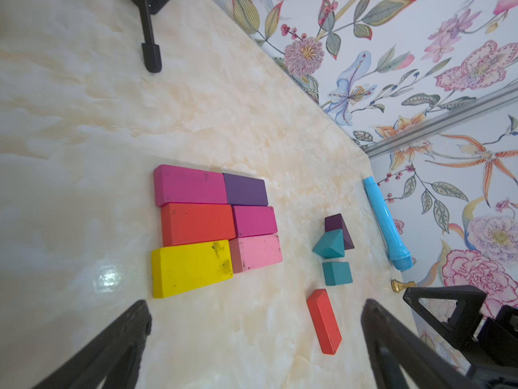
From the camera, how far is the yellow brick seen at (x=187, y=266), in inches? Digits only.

6.2

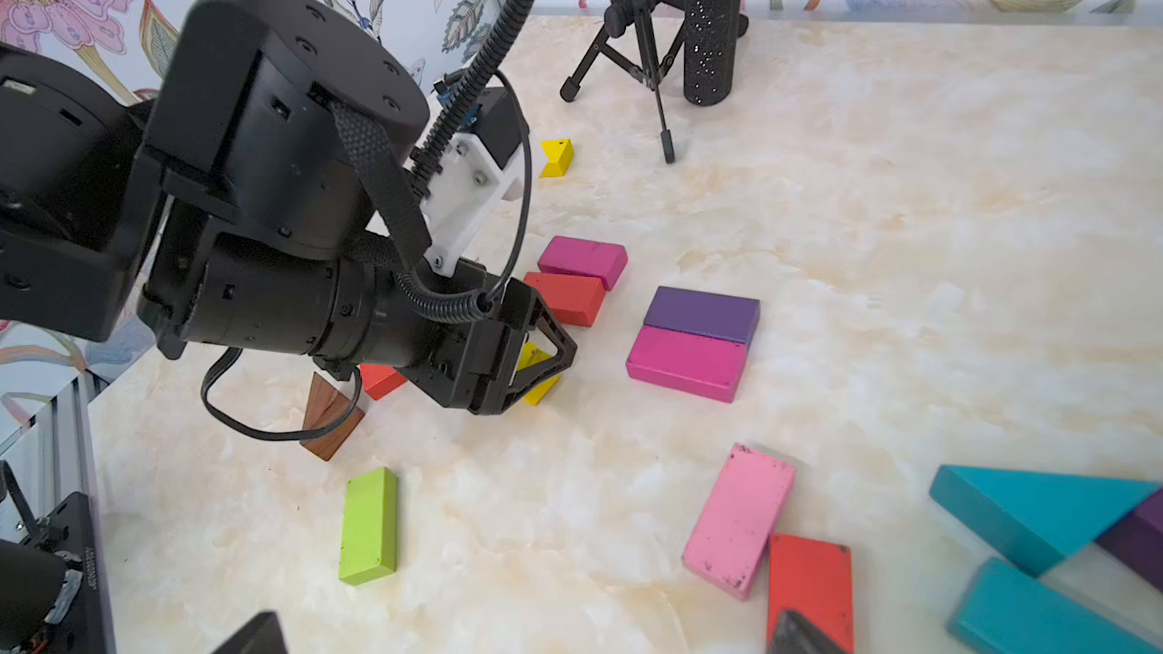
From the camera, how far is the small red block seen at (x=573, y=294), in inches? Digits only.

13.4

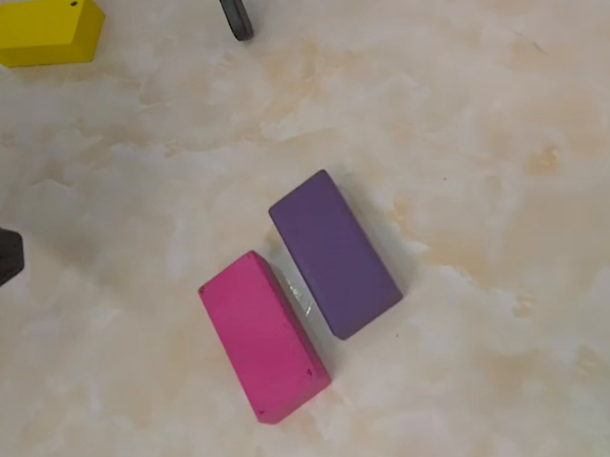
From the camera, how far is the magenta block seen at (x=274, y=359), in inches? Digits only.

8.4

